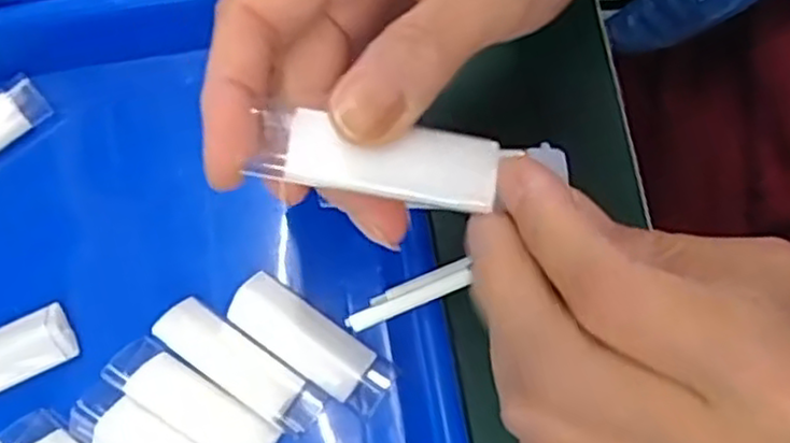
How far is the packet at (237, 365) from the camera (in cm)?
27.6
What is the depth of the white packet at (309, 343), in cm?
27.7
